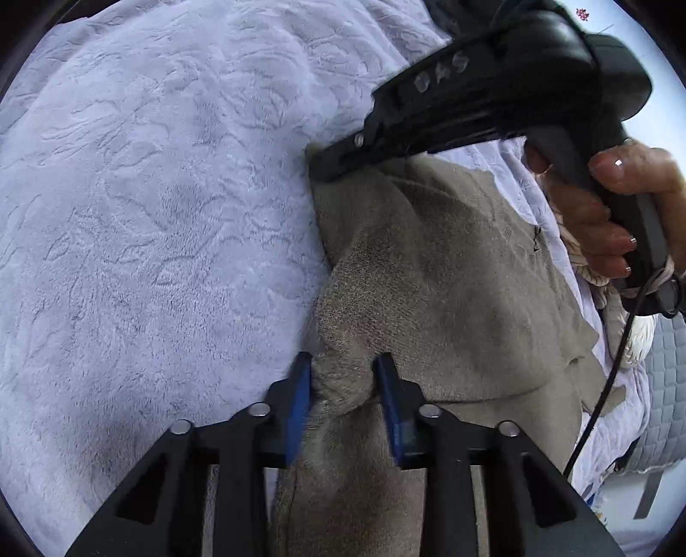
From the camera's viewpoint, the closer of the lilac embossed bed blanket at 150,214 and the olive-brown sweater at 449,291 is the lilac embossed bed blanket.
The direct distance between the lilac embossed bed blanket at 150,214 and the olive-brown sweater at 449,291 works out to 16 cm.
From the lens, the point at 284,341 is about 11 cm away.
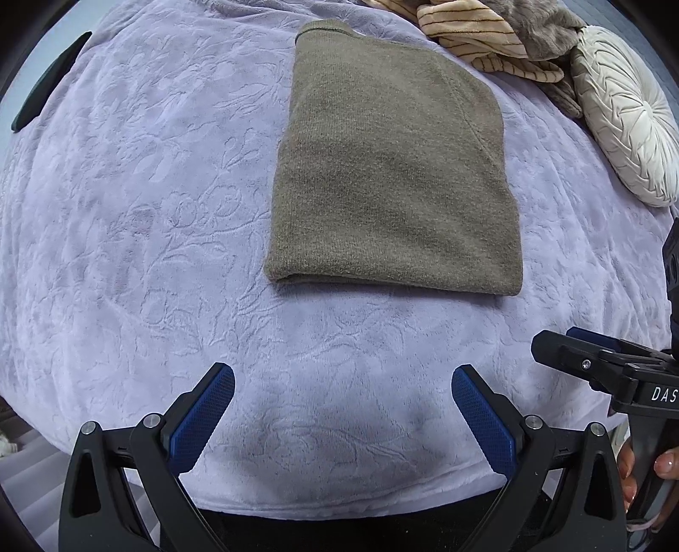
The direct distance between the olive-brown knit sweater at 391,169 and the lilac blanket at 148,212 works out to 21 cm.
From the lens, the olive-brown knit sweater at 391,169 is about 17 cm away.
